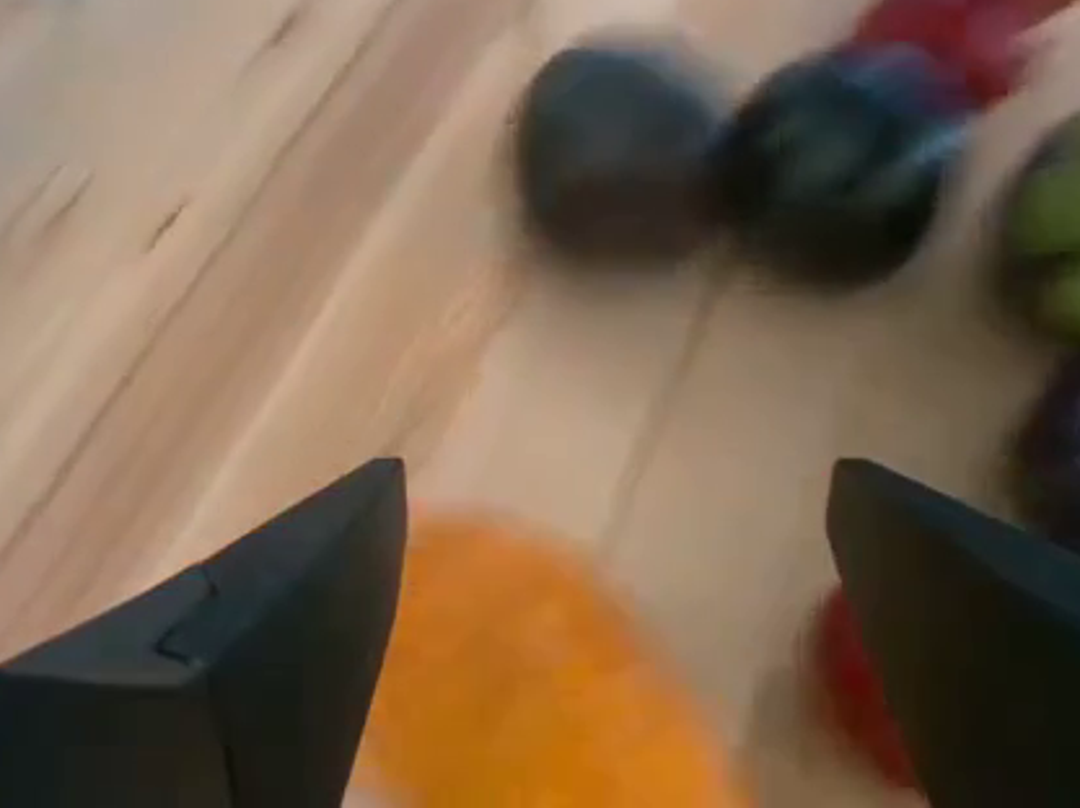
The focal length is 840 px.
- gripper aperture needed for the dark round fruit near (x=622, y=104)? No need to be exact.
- 2 inches
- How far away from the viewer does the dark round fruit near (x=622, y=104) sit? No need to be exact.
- 8 inches
